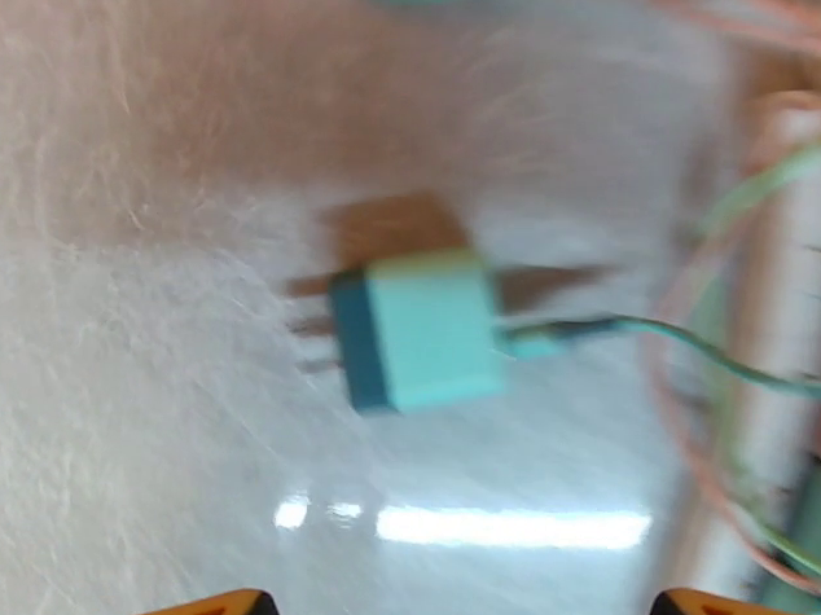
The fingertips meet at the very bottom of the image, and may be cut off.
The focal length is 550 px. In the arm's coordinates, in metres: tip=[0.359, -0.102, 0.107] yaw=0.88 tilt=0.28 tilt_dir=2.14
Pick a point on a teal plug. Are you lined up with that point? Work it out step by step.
Teal plug: at (426, 332)
Going straight down, the gripper lands at: (434, 427)
Error right in the image ≈ -0.004 m
Error up in the image ≈ 0.038 m
Image right, in the arm's axes = (cos(yaw), sin(yaw)) = (cos(0.88), sin(0.88)) = (0.637, 0.771)
Image up, in the arm's axes = (-sin(yaw), cos(yaw)) = (-0.771, 0.637)
Move = error right × image right + error up × image up = -0.004 × (0.637, 0.771) + 0.038 × (-0.771, 0.637) = (-0.032, 0.021) m
New position = tip + move = (0.359, -0.102) + (-0.032, 0.021) = (0.327, -0.081) m
Length of the move = √((-0.032)² + 0.021²) = 0.038 m
Lined up (within 0.02 m)? 0.038 ≥ 0.02, so no
